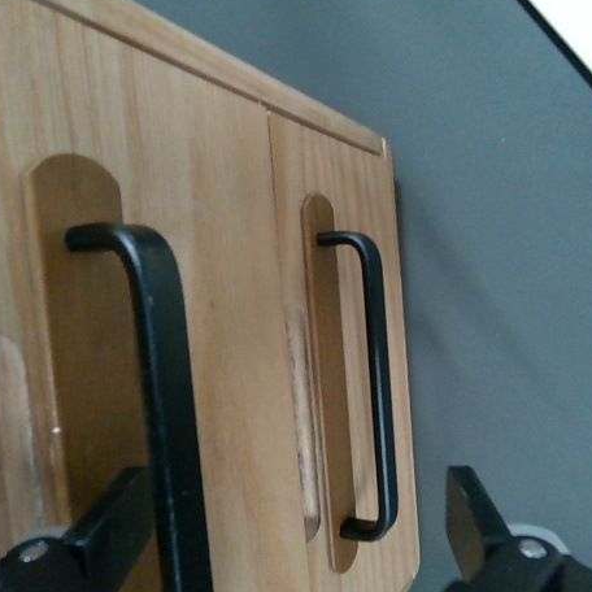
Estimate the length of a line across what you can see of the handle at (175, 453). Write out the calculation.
Physical size ≈ 10.4 cm
Edges: (113, 224), (212, 589)
Apparent size = √((212 - 113)² + (589 - 224)²) = 378 px
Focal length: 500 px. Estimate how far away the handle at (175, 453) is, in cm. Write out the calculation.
Depth = focal length × physical size / apparent size = 500 × 10.4 / 378 = 13.8 cm
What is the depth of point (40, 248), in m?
0.136
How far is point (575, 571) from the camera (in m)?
0.094
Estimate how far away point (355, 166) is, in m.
0.318
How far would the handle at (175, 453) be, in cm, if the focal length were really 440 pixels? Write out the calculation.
Depth = focal length × physical size / apparent size = 440 × 10.4 / 378 = 12.1 cm
